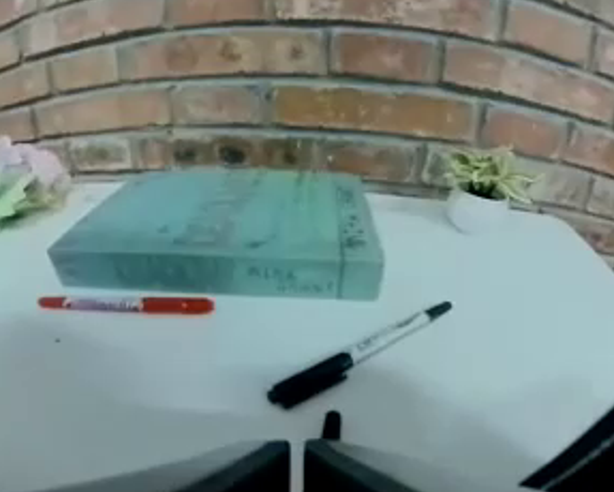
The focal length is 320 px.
> The spot at pixel x=294, y=272 and the spot at pixel x=118, y=50: which of them is farther from the lens?
spot at pixel x=118, y=50
> How far does the spot at pixel x=129, y=362 lie from the point of view of this shot? Use cm. Number only.
16.8
> Let me know the depth of the spot at pixel x=448, y=118. Use cm. Number only.
34.7
> Depth to the spot at pixel x=35, y=443, please. Use cm. Number only.
11.7
> What is the depth value of the spot at pixel x=388, y=65? Use cm. Number only.
32.6
> In this picture, how far from the camera is the spot at pixel x=140, y=413? Use cm. Number only.
14.1
